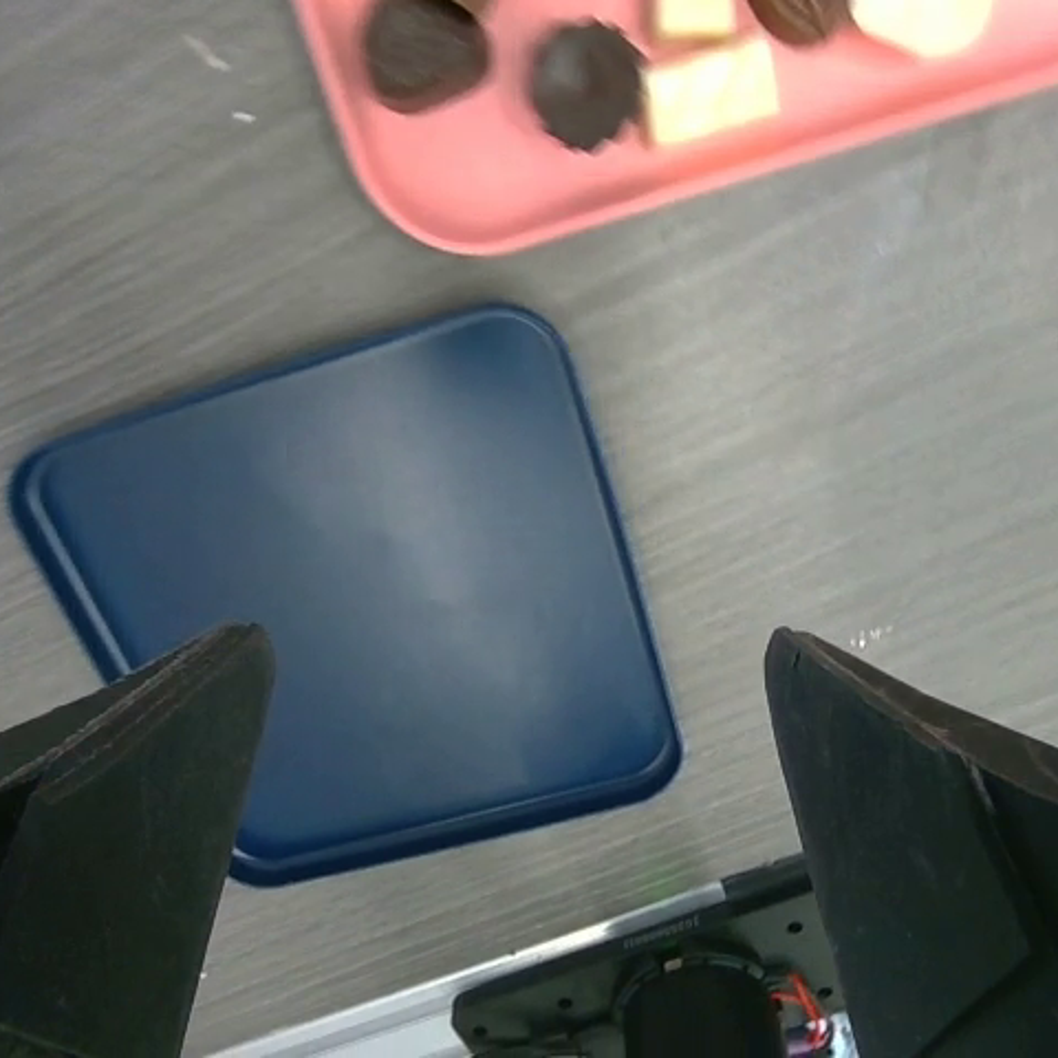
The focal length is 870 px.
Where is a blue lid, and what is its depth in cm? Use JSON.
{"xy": [393, 501], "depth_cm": 28.2}
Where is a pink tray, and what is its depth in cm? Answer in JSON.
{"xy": [468, 175], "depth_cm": 24.1}
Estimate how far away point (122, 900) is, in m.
0.094
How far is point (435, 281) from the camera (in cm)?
25.4
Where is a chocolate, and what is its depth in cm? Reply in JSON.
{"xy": [585, 87], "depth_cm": 21.5}
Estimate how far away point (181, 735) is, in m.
0.110
